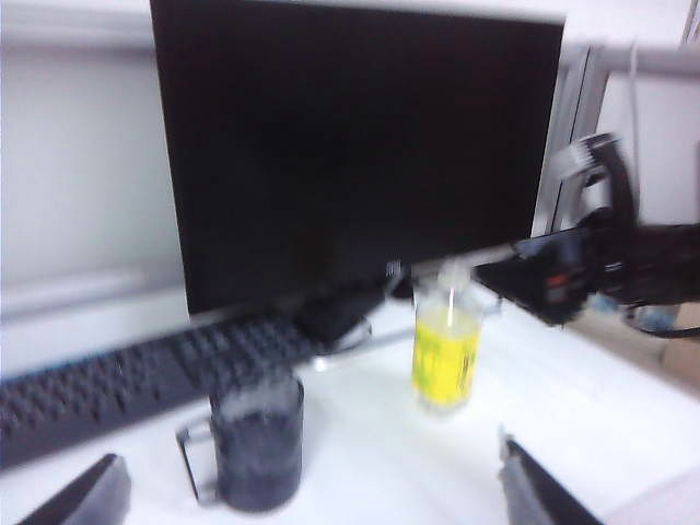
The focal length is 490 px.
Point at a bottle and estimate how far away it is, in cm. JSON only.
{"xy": [448, 311], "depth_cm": 49.0}
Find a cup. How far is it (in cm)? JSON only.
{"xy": [254, 426], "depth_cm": 37.7}
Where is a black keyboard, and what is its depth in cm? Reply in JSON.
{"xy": [69, 404], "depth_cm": 49.5}
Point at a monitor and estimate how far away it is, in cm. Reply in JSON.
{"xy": [346, 141], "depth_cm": 56.2}
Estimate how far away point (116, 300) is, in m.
0.587
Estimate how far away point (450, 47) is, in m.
0.587
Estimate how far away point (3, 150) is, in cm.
49.2
